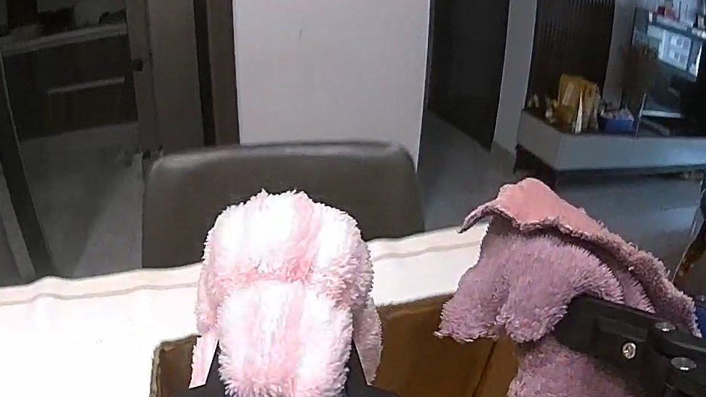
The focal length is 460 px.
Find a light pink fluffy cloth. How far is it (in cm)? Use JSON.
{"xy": [283, 306], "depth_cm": 9.8}
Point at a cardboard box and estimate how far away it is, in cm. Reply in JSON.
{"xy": [450, 383], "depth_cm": 31.5}
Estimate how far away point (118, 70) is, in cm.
287.6
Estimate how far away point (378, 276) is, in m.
0.53
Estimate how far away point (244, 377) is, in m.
0.09
